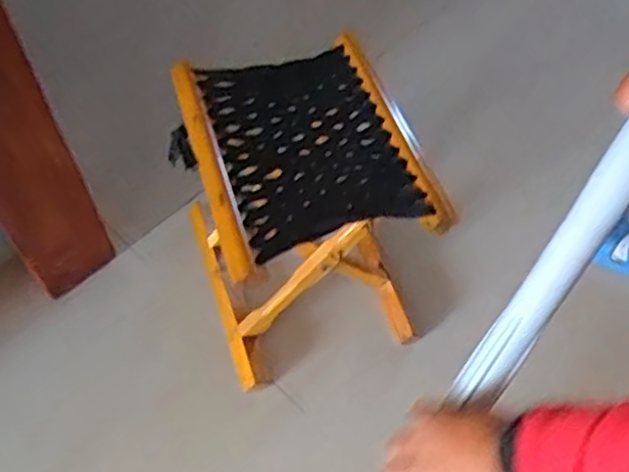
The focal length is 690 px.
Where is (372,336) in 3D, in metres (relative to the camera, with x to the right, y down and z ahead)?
(0.084, 0.146, 0.999)

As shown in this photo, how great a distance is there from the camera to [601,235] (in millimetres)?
498

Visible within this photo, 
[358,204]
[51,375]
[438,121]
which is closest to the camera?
[358,204]

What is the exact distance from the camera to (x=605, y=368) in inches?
41.51

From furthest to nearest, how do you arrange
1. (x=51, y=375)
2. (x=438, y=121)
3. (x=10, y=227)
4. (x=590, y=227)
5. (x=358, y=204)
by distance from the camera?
(x=438, y=121) → (x=51, y=375) → (x=10, y=227) → (x=358, y=204) → (x=590, y=227)

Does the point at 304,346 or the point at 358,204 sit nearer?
the point at 358,204

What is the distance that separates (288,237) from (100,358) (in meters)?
0.451

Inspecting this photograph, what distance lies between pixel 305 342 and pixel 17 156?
1.525ft

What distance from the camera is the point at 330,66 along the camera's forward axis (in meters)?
0.897

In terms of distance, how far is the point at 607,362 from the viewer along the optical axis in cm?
105.6

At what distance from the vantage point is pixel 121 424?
3.227 feet

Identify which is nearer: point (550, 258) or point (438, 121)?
point (550, 258)

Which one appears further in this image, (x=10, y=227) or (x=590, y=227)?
(x=10, y=227)

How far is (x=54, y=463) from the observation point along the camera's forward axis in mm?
944

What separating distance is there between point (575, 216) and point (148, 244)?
2.456ft

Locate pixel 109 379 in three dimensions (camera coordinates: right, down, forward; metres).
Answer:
(-0.304, 0.213, 1.015)

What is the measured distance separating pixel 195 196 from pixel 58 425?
0.411m

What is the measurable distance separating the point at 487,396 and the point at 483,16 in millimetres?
1171

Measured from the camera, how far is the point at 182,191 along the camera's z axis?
3.687 feet

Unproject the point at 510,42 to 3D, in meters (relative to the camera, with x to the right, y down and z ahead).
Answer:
(0.401, -0.397, 1.412)

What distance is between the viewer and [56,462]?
3.102 ft

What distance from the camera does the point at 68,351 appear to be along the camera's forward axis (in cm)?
103.2

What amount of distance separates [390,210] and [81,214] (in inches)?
19.35
